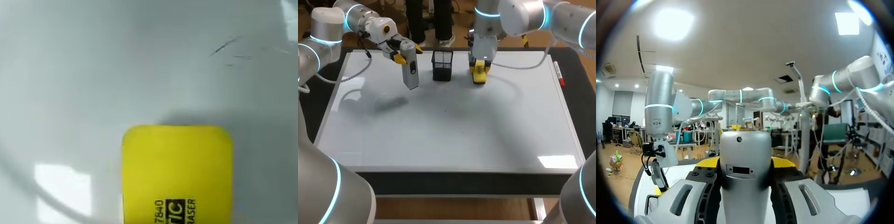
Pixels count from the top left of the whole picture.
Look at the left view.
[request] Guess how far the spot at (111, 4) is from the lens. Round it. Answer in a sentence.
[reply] Seen from the camera, the spot at (111, 4) lies at a depth of 0.15 meters.
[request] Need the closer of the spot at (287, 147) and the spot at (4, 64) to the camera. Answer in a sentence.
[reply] Of the spot at (287, 147) and the spot at (4, 64), the lower depth value goes to the spot at (287, 147).
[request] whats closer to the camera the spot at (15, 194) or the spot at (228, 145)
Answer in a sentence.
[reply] In this photo, of the spot at (15, 194) and the spot at (228, 145), the one closer to the camera is the spot at (228, 145).
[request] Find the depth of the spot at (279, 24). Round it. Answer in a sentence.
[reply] The distance from the camera to the spot at (279, 24) is 0.14 meters.
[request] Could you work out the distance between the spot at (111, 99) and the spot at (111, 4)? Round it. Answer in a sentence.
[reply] The straight-line distance between the spot at (111, 99) and the spot at (111, 4) is 0.07 meters.
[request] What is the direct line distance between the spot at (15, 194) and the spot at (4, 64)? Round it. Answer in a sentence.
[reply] Going straight from the spot at (15, 194) to the spot at (4, 64) covers 0.09 meters.
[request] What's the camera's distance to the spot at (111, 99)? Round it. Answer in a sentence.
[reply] The depth of the spot at (111, 99) is 0.14 meters.
